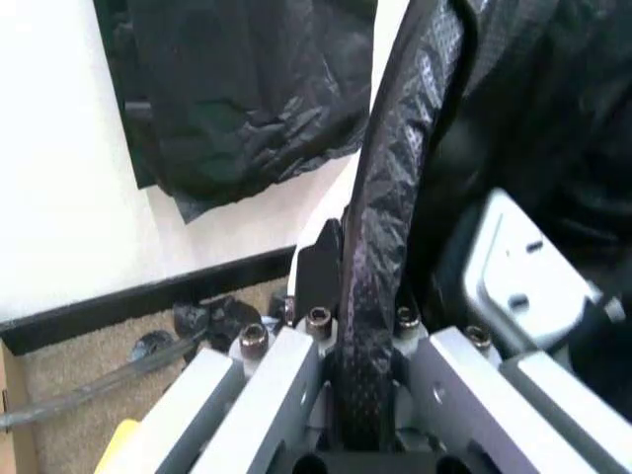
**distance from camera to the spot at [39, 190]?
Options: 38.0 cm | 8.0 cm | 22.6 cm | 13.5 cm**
38.0 cm

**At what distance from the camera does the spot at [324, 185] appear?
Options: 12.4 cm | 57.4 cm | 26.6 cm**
57.4 cm

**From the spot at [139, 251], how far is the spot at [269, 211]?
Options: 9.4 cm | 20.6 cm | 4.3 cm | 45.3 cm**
20.6 cm

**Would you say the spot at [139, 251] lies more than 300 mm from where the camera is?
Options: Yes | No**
Yes

